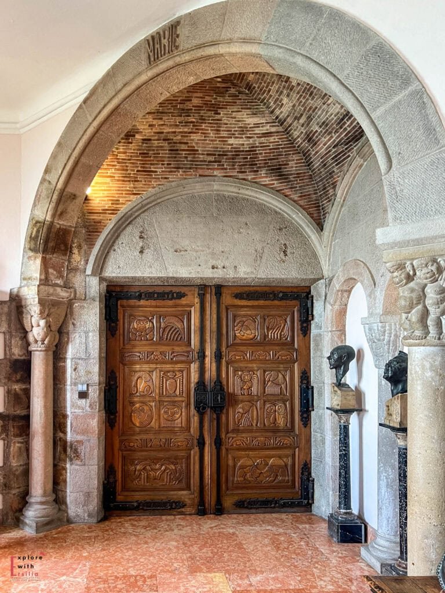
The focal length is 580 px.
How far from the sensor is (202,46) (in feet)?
11.0

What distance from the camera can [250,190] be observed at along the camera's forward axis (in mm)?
5031

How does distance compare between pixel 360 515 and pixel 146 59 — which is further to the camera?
pixel 360 515

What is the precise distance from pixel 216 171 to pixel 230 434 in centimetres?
233

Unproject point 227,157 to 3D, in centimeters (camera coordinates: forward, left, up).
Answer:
(500, -4, 120)

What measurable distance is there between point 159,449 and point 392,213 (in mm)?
3301

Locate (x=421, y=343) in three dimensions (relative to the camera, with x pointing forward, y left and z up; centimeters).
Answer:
(260, -89, -21)

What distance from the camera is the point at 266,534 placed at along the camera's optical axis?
455cm

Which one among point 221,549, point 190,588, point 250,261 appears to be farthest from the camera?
point 250,261

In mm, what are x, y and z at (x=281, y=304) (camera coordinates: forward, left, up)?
(5246, -533, -76)

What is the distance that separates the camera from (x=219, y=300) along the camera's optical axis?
204 inches

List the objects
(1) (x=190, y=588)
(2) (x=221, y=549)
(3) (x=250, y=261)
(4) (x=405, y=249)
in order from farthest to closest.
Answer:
1. (3) (x=250, y=261)
2. (2) (x=221, y=549)
3. (1) (x=190, y=588)
4. (4) (x=405, y=249)

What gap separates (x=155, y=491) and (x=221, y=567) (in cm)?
137

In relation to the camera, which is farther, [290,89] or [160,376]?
[160,376]

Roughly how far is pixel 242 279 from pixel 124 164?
1410mm

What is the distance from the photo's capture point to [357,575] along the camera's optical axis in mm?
3717

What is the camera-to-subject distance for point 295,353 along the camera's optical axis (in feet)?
17.2

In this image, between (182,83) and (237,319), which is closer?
(182,83)

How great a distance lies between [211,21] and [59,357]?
3.00 m

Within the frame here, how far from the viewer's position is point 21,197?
4.76m

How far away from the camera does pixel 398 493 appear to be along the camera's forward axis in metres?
3.74

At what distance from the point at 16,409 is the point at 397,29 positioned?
3.97m

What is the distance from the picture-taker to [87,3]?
3256 mm
